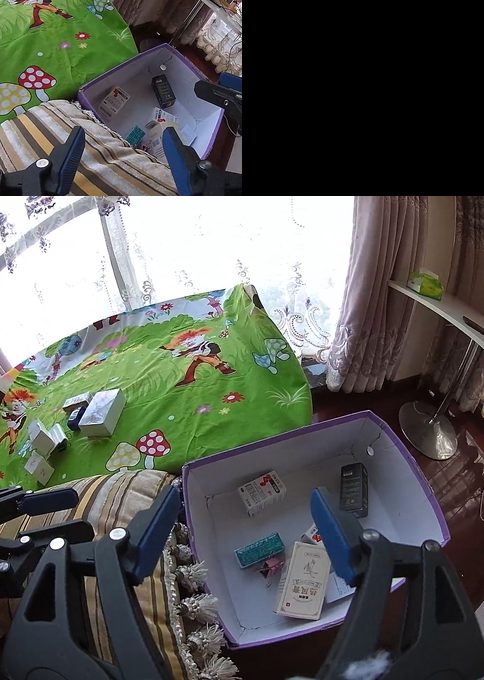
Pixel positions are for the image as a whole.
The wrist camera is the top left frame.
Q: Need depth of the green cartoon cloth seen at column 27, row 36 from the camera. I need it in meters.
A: 0.30
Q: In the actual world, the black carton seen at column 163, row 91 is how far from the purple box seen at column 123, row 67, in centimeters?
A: 17
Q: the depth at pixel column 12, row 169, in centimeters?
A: 12
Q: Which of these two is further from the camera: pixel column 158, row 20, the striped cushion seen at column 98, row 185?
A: pixel column 158, row 20
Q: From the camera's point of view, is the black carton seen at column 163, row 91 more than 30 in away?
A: No.
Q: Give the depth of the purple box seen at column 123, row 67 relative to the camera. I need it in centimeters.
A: 35
